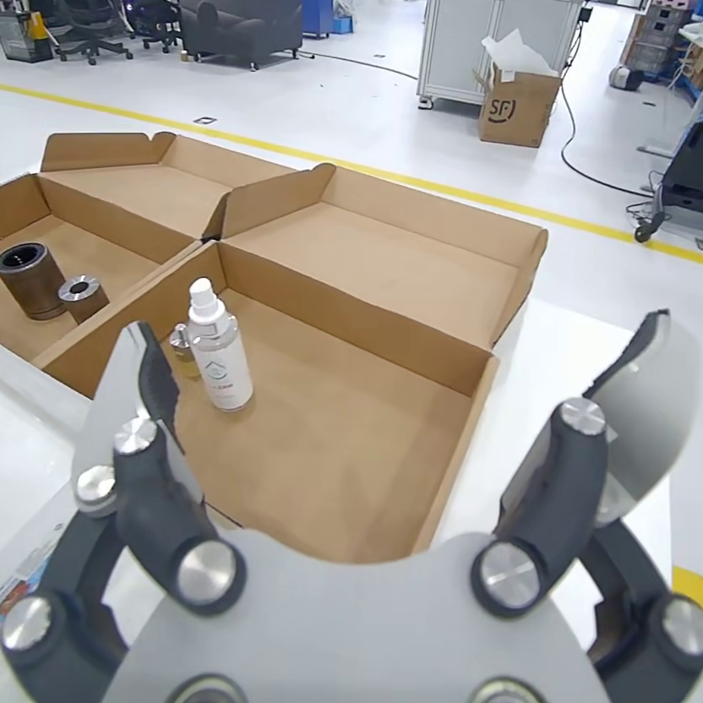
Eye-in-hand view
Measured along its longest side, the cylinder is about 8.6 centimetres.
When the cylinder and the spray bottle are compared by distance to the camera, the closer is the spray bottle.
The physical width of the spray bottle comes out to 4.0 centimetres.
